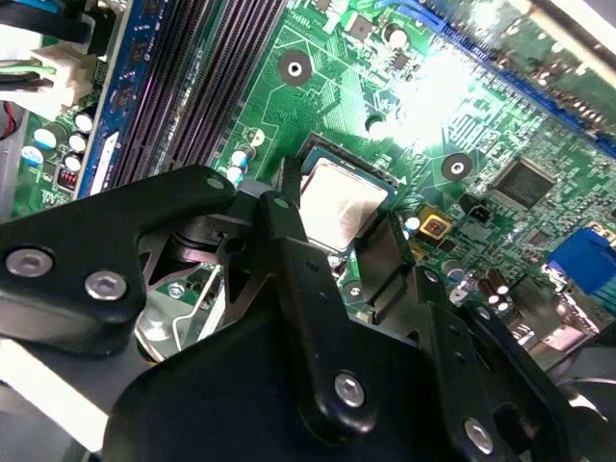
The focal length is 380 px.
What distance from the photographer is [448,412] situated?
6.9 centimetres

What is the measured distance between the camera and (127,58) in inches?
4.30

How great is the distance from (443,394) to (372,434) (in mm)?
17

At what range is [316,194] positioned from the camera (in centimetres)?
14.5

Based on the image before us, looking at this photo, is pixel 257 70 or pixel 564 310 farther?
pixel 564 310

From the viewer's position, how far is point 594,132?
12.0cm

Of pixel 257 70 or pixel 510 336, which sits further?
pixel 257 70

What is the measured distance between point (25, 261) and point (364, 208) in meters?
0.112

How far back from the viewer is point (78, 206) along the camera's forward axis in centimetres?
7.7

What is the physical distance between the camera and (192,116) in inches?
5.56

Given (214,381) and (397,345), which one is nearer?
(214,381)

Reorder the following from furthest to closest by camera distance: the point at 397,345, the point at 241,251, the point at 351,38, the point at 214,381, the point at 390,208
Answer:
the point at 390,208, the point at 351,38, the point at 241,251, the point at 397,345, the point at 214,381

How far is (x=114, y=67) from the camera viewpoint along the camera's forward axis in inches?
4.06

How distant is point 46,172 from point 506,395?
0.183 metres

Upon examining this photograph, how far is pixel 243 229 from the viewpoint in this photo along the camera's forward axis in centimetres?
10.4

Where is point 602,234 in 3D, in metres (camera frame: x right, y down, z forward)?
(0.132, 0.002, 0.168)

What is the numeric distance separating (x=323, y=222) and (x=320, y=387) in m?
0.096

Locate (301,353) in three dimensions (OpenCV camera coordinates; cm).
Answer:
(-0.1, 2.2, 6.7)

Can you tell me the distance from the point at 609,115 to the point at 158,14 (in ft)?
0.423

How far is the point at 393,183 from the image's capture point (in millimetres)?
153

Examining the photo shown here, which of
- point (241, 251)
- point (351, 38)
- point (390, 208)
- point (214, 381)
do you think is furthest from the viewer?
point (390, 208)

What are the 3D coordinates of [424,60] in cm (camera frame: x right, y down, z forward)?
(4.1, -5.9, 13.3)
